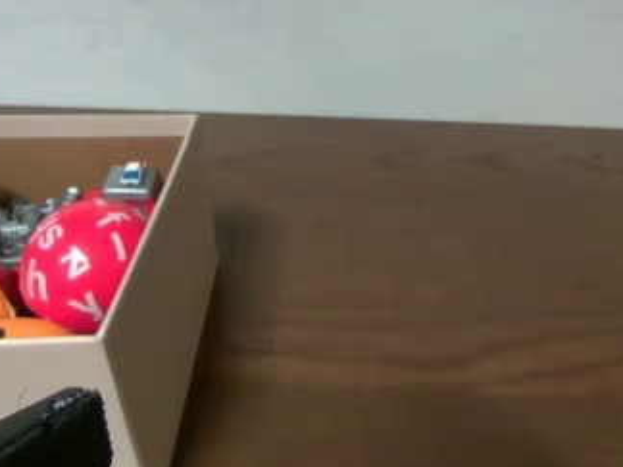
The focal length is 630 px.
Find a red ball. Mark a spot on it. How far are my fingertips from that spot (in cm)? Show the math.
Where the fingertips would meet: at (393, 447), depth ≈ 9.5 cm
Red ball: at (85, 239), depth ≈ 27.3 cm
Ahead = object depth − fingertip depth = 27.3 − 9.5 = 17.8 cm
Right of the fingertips ≈ -13.6 cm
Down from the fingertips ≈ -2.6 cm
Distance = √(ahead² + right² + down²) = √(17.8² + (-13.6)² + (-2.6)²) = 22.6 cm
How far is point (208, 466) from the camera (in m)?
0.276
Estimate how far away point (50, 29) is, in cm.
56.5
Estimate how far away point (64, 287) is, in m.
0.272
